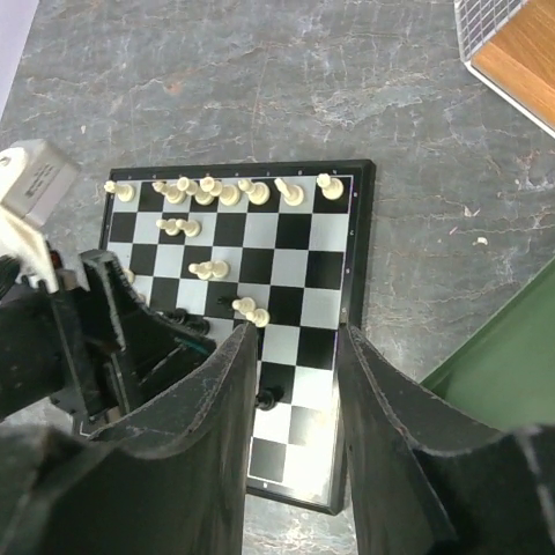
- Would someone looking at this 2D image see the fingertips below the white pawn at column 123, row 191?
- yes
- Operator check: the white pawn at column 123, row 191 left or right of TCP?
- left
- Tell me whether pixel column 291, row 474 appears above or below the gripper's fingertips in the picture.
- below
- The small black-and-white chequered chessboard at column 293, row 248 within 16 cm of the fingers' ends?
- no
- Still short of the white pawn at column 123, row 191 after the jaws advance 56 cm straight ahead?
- no
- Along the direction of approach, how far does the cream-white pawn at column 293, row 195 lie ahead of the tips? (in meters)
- 0.236 m
